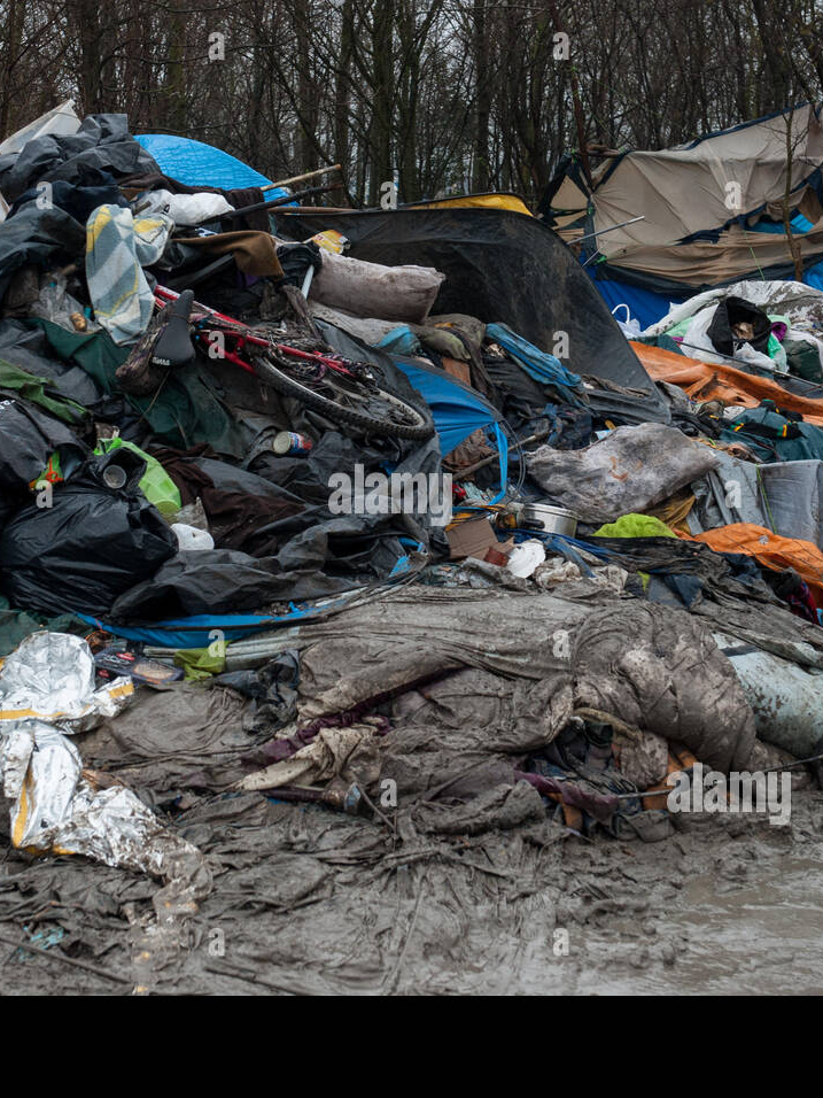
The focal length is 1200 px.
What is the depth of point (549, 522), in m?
5.64
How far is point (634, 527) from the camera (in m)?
5.54
